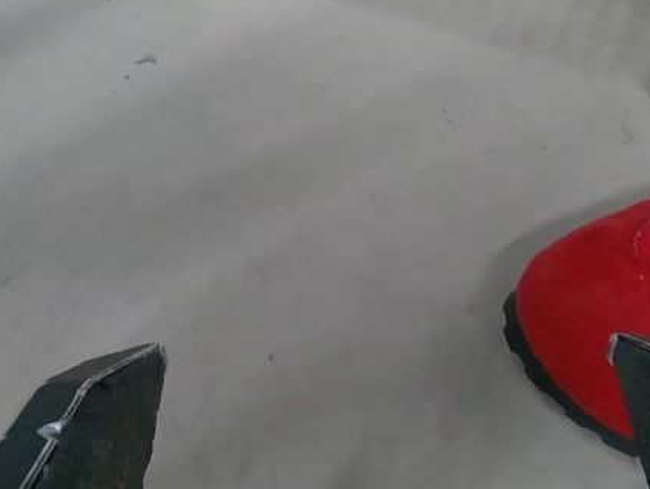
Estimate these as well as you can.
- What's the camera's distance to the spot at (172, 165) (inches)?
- 7.7 in
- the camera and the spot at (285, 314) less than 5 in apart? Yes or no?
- no
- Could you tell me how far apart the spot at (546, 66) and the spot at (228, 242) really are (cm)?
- 13.2 cm
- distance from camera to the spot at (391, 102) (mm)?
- 211 mm
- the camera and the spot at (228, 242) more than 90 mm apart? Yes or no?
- yes
